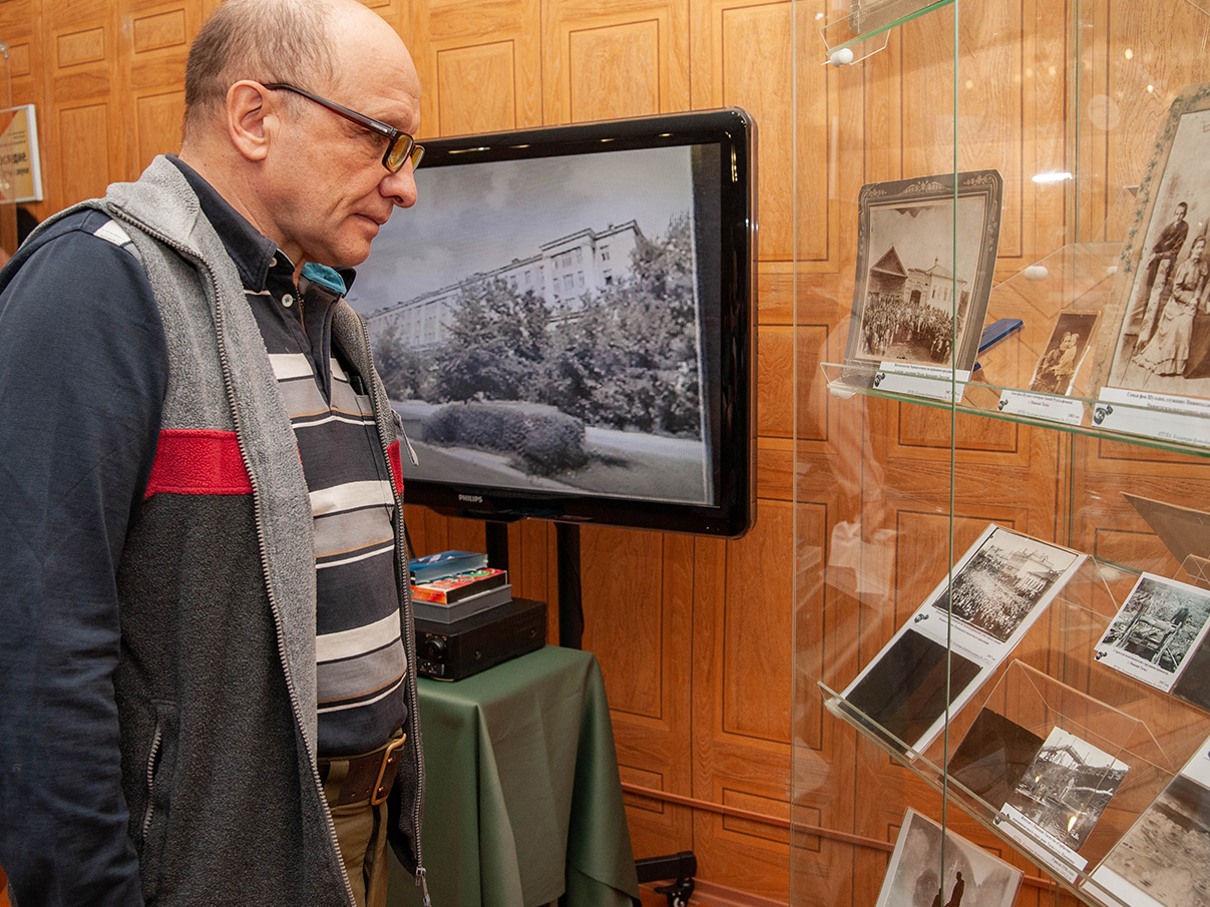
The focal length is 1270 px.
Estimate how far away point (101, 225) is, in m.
0.905
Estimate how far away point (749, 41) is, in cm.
180.1
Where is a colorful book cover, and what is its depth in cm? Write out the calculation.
Location: (458, 586)
Edges: (413, 595), (505, 575)
Span in pixels = sqrt((505 - 413)**2 + (595 - 575)**2) = 94 px
Real span ~ 12.0 cm
Depth = focal length * real span / span in pixels = 1270 * 12.0 / 94 = 162.1 cm
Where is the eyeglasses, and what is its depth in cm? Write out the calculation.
Location: (370, 123)
Edges: (263, 83), (421, 159)
Span in pixels = sqrt((421 - 263)**2 + (159 - 83)**2) = 175 px
Real span ~ 14.6 cm
Depth = focal length * real span / span in pixels = 1270 * 14.6 / 175 = 106.0 cm
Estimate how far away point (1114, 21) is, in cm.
95.7
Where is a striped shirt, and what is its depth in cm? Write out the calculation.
Location: (331, 485)
Edges: (176, 159), (385, 739)
Span in pixels = sqrt((385 - 176)**2 + (739 - 159)**2) = 617 px
Real span ~ 50.7 cm
Depth = focal length * real span / span in pixels = 1270 * 50.7 / 617 = 104.4 cm
